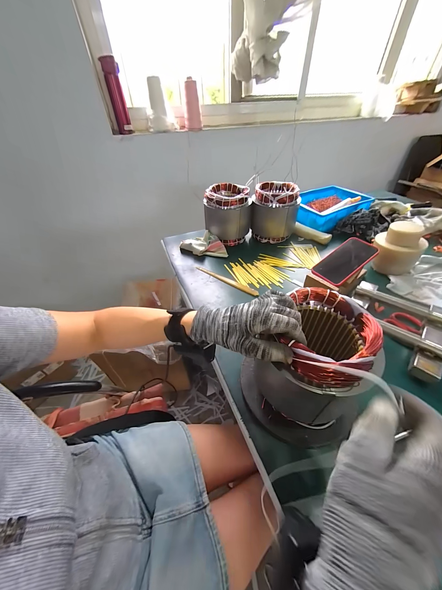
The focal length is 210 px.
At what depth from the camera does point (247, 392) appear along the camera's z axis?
0.362 meters

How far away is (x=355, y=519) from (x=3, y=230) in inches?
97.53

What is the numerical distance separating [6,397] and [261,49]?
47.24 inches

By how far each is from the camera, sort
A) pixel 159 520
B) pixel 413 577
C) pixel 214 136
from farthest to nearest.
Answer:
1. pixel 214 136
2. pixel 159 520
3. pixel 413 577

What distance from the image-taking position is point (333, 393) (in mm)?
233

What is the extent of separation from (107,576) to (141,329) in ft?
0.998

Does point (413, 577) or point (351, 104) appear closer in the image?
point (413, 577)

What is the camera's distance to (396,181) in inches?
55.90

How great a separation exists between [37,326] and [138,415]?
360 mm

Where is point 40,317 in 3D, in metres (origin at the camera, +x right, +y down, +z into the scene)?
(-0.236, 0.029, 0.274)

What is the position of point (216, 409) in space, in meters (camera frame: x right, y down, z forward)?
(-0.023, 0.560, 1.027)

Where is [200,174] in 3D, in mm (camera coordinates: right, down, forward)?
(-112, -655, 1135)

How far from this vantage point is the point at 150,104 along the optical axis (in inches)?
32.77

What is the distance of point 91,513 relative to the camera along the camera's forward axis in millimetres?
269

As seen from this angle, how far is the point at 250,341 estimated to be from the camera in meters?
0.254

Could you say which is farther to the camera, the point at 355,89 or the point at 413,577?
the point at 355,89

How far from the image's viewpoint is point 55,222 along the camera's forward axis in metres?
1.802

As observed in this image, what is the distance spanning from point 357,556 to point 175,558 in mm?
375

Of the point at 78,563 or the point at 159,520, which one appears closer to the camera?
the point at 78,563

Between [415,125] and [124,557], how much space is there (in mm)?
2094

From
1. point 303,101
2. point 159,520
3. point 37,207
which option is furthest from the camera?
point 37,207

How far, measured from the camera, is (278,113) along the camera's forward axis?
1059mm

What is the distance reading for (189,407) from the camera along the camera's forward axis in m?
1.033
